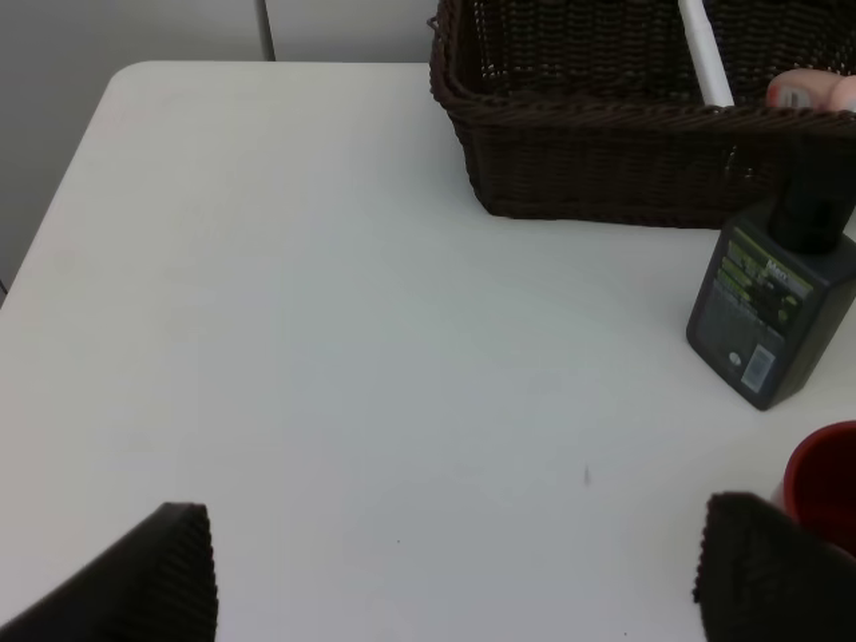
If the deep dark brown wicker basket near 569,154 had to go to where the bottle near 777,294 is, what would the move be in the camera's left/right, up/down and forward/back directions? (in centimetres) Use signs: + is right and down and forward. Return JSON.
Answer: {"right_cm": 8.6, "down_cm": 9.0, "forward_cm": -9.8}
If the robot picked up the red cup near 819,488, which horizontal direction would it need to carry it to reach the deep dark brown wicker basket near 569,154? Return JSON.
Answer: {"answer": "left"}
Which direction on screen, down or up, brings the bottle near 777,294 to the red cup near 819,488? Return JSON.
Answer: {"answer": "down"}
